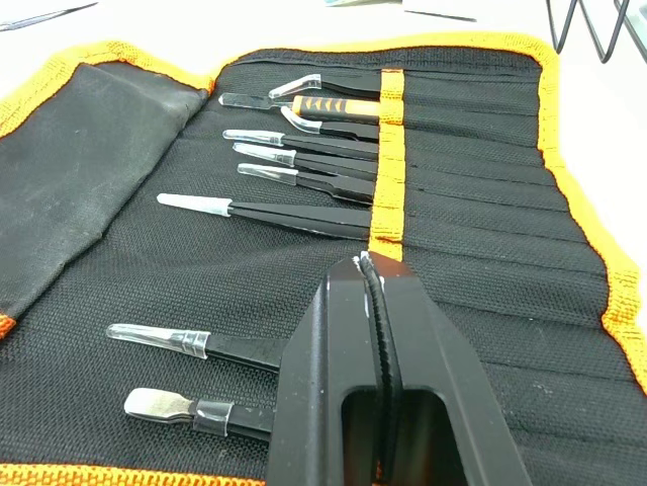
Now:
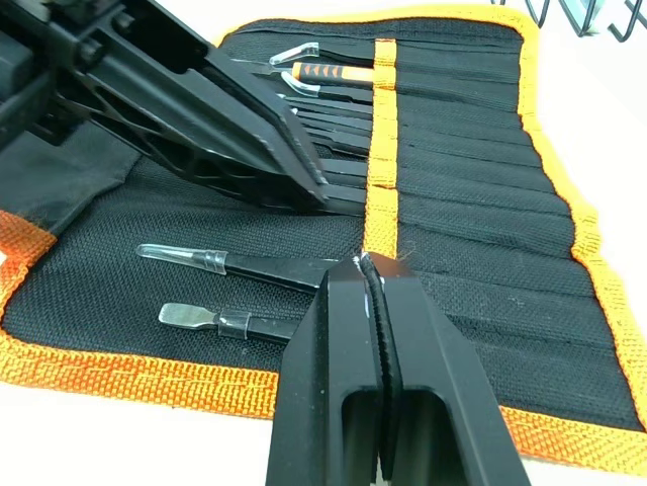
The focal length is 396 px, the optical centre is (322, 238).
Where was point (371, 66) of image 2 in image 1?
[377, 99]
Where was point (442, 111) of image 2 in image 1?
[454, 148]
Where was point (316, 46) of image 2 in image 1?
[319, 78]
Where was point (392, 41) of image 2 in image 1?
[400, 71]
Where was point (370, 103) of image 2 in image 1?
[376, 141]
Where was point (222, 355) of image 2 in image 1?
[195, 459]
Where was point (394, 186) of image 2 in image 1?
[401, 239]
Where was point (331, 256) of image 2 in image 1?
hidden
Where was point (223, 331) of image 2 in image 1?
[200, 426]
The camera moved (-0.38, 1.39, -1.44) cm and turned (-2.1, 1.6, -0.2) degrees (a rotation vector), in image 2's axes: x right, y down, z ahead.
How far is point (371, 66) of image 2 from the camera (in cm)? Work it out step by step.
In image 1: (377, 99)
Lens distortion: small
Corrected for the turn = (377, 99) rotated by (2.1, -1.6, 0.2) degrees = (367, 83)
Parallax in y = 83 − 66 = 17 px
Pixels from centre = 83 − 238 = -155 px
Depth = (focal length × move down − pixels from centre × move ahead) / parallax = (396 × 1.39 − (-155) × (-1.44)) / 17 = (550.44 − 223.2) / 17 = 327.24 / 17 = 19.2 cm
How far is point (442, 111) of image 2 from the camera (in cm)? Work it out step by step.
In image 1: (454, 148)
Lens distortion: small
Corrected for the turn = (454, 148) rotated by (2.1, -1.6, 0.2) degrees = (443, 134)
Parallax in y = 134 − 111 = 23 px
Pixels from centre = 134 − 238 = -104 px
Depth = (focal length × move down − pixels from centre × move ahead) / parallax = (396 × 1.39 − (-104) × (-1.44)) / 23 = (550.44 − 149.76) / 23 = 400.68 / 23 = 17.4 cm
